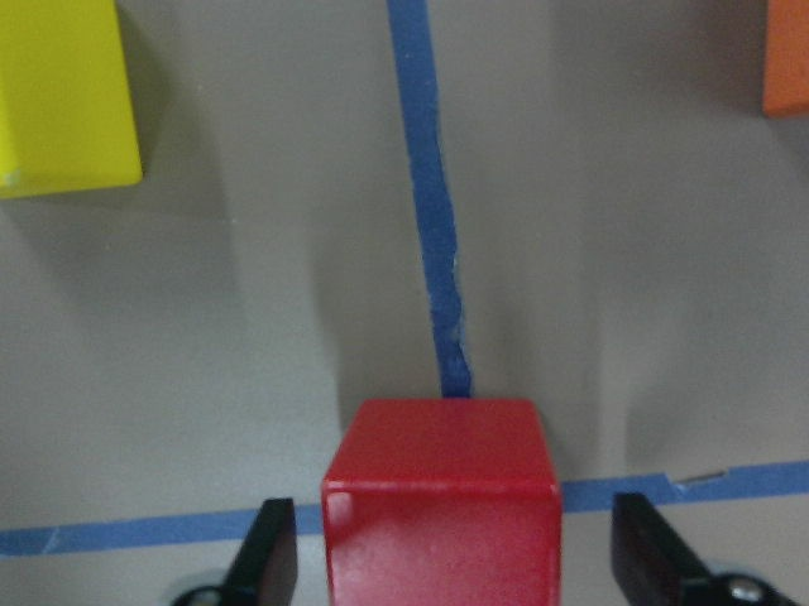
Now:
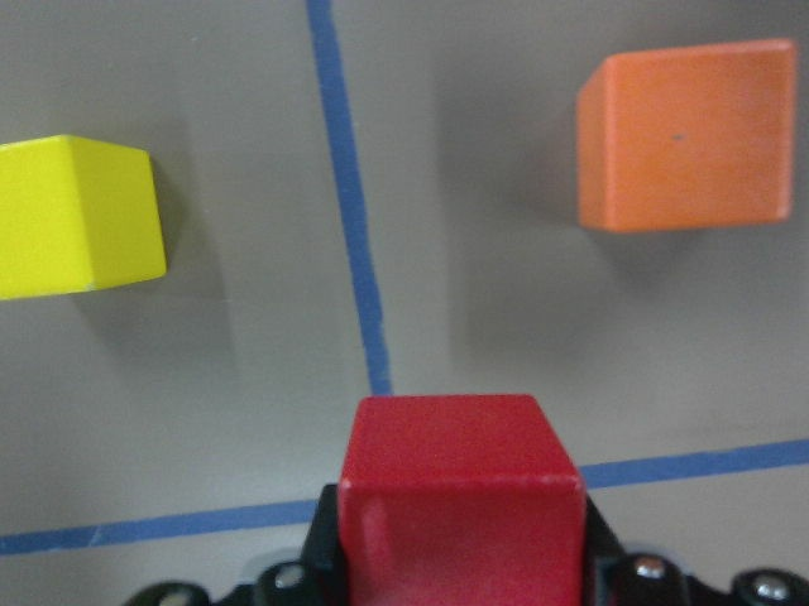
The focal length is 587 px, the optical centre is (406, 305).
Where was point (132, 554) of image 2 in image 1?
[102, 566]
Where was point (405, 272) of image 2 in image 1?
[492, 182]
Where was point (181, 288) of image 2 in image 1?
[163, 203]
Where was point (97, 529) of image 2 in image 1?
[54, 532]
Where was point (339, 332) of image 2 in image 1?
[392, 270]
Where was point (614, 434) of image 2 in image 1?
[782, 421]
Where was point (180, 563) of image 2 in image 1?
[166, 579]
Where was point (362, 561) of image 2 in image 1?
moved
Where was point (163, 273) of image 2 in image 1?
[138, 179]
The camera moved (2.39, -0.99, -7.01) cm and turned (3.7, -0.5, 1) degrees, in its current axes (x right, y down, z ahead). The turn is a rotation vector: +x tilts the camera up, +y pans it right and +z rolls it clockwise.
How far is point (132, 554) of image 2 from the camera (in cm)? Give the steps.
Same point in image 1: (102, 566)
Lens distortion: small
Corrected for the turn = (102, 566) rotated by (-3.7, 0.5, -1) degrees = (104, 617)
Disparity in y = 617 − 554 = 63 px
Pixels from centre = 617 − 305 = 312 px
Depth = (focal length × move down − pixels from centre × move ahead) / disparity = (587 × (-0.99) − 312 × (-7.01)) / 63 = (-581.13 − (-2187.12)) / 63 = 1605.99 / 63 = 25.5 cm
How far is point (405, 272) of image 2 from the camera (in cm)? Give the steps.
Same point in image 1: (492, 182)
Lens distortion: small
Corrected for the turn = (492, 182) rotated by (-3.7, 0.5, -1) degrees = (494, 219)
Disparity in x = 494 − 405 = 89 px
Pixels from centre = 494 − 406 = 88 px
Depth = (focal length × move right − pixels from centre × move ahead) / disparity = (587 × 2.39 − 88 × (-7.01)) / 89 = (1402.93 − (-616.88)) / 89 = 2019.81 / 89 = 22.7 cm
